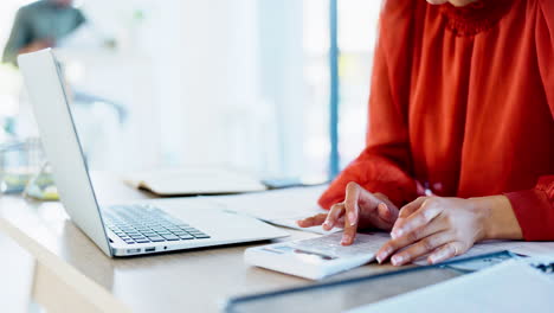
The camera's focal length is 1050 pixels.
Q: Measure the notebook @ (193, 181) for me, longest side.
A: 0.25 meters
Q: Of the notebook @ (193, 181) and the laptop keyboard, which sits deeper in the scene?
A: The notebook
